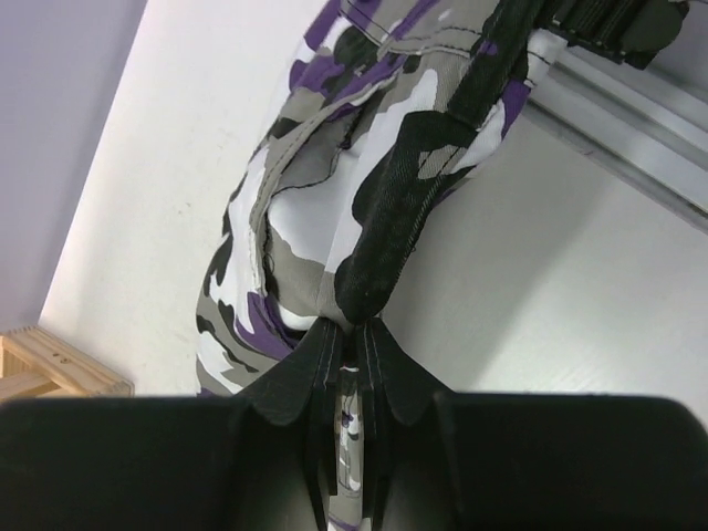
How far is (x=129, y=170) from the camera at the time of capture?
21.05 inches

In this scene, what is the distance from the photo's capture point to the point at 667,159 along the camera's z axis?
0.29 m

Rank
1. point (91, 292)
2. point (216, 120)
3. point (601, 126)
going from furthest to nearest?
point (91, 292) → point (216, 120) → point (601, 126)

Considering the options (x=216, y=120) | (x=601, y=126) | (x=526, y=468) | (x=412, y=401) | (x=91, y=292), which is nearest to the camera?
(x=526, y=468)

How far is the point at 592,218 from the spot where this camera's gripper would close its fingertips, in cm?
24.1

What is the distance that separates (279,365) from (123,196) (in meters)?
0.54

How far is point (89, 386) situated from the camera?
0.55m

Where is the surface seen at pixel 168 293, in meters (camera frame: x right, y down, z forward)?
(-0.221, 0.036, 0.525)

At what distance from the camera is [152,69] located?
49.8cm

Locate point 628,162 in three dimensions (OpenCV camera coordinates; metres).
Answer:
(0.190, -0.070, 0.296)

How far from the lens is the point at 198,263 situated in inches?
19.53

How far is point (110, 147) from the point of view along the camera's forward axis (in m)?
0.55

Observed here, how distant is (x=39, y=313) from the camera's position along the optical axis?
669 mm

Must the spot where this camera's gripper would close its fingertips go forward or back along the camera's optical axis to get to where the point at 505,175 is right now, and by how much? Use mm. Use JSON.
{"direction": "forward", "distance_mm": 183}

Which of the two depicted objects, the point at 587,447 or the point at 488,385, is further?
the point at 488,385

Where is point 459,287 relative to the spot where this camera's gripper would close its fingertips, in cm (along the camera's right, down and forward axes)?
(9.2, 0.0, 20.9)

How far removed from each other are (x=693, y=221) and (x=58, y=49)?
615 millimetres

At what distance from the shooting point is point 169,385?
543 mm

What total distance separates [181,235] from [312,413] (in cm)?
48.1

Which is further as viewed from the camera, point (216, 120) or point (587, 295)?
point (216, 120)

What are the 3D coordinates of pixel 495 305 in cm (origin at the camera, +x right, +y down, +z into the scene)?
(11.4, 3.3, 34.7)

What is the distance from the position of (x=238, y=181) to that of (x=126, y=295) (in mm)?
242

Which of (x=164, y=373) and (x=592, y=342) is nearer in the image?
(x=592, y=342)

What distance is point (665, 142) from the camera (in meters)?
0.29

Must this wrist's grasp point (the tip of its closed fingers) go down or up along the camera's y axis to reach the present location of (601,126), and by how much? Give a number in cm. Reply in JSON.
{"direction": "up", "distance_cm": 11.4}

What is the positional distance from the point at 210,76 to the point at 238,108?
0.173 ft

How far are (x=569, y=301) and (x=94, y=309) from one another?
590 mm
